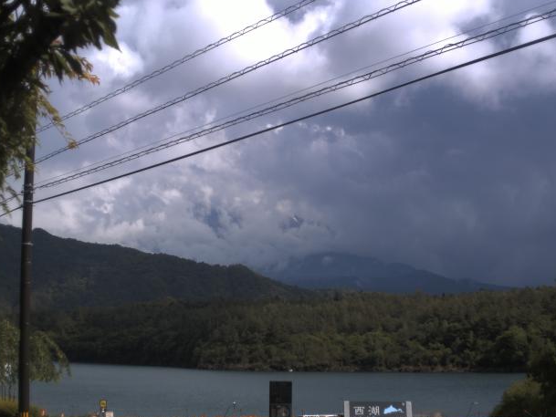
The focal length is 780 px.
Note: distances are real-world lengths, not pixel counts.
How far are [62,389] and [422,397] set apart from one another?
31391mm

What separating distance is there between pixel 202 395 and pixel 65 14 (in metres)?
54.9

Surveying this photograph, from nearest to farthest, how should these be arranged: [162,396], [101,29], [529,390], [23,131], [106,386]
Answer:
[101,29], [23,131], [529,390], [162,396], [106,386]

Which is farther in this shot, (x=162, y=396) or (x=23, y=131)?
(x=162, y=396)

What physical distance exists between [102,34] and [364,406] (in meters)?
8.92

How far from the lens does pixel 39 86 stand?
7.79 m

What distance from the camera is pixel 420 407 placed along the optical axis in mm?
46562

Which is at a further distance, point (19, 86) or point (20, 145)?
point (20, 145)

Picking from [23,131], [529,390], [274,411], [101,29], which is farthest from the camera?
[529,390]

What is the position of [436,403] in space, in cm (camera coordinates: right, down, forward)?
(1035, 1272, 5068)

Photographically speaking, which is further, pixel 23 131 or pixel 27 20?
pixel 23 131

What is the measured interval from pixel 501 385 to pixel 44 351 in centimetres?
5679

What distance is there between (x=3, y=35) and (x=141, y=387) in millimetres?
66639

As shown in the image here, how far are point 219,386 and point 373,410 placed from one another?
60107 mm

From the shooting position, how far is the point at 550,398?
89.0 ft

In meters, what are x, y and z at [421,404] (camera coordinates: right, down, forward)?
(9.12, 12.49, 49.53)

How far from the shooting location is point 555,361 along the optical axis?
29.4 metres

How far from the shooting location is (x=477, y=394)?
6118cm

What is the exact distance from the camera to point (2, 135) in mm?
8042

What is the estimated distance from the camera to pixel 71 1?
614 centimetres

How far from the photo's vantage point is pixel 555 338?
30.8 meters

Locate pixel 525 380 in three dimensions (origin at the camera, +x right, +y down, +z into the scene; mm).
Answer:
(10422, 7268, 32741)

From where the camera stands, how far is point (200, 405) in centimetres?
4807
